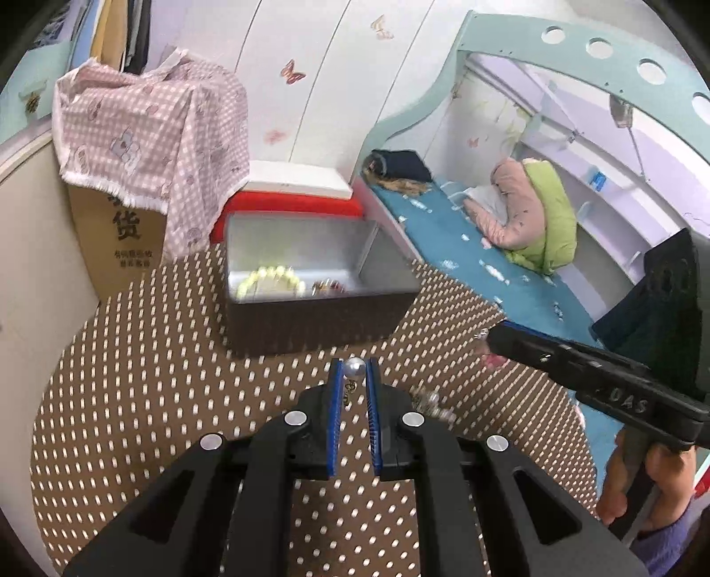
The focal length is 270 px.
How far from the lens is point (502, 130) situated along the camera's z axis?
1495 mm

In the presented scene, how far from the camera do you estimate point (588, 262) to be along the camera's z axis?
1.25 meters

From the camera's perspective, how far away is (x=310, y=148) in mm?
1332

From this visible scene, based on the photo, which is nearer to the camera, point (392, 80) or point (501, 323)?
point (501, 323)

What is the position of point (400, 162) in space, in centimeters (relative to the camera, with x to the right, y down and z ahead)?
(22.7, -70.7, 130.6)

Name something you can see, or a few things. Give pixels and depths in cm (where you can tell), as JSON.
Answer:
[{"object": "open grey box", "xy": [311, 284], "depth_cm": 27.0}, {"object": "silver pearl bead", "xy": [354, 367]}, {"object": "pale green bead bracelet", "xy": [271, 280]}, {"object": "dotted brown table", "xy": [133, 377], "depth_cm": 14.5}]

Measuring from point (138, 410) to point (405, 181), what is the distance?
1443 millimetres

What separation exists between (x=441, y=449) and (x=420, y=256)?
99.9 cm

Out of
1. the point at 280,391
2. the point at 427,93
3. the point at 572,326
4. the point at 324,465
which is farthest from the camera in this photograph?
the point at 427,93

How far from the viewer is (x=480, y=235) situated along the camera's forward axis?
1.37m

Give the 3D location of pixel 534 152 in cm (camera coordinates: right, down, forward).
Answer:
(129.6, -106.1, 149.0)

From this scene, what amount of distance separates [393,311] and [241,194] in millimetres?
1087

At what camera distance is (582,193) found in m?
1.18

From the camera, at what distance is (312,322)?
18.9 cm

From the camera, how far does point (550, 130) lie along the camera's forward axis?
4.512 feet

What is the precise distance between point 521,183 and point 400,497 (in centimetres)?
156.9

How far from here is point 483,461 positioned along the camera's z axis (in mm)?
61

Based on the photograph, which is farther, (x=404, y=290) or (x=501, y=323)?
(x=404, y=290)
